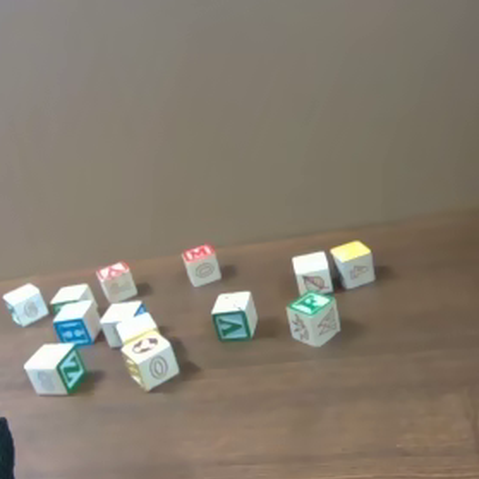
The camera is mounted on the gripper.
The physical width of the green-faced cube at (x=59, y=368) comes out to 4.2 cm.
The green-faced cube at (x=59, y=368) is at a depth of 43.7 cm.
distance from the green-faced cube at (x=59, y=368) to the pale cube at (x=150, y=357) is roughly 7.9 cm
